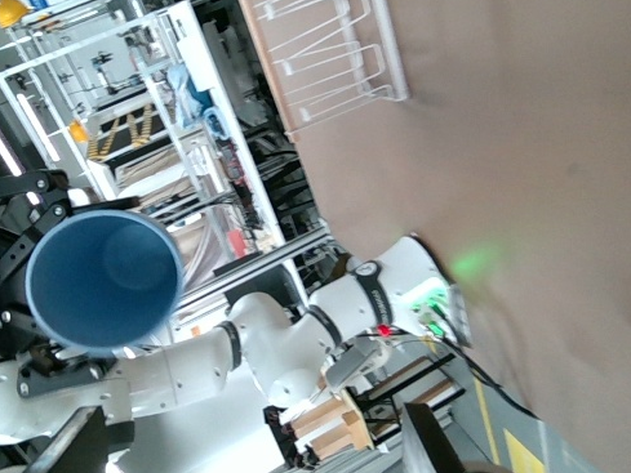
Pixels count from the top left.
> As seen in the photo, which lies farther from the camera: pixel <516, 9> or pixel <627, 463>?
That would be pixel <627, 463>.
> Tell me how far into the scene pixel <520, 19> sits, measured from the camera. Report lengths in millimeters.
Roughly 512 millimetres from the viewpoint.
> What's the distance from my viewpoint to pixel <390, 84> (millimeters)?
818 millimetres, roughly.
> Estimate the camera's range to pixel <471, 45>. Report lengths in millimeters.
It's about 601 millimetres away.
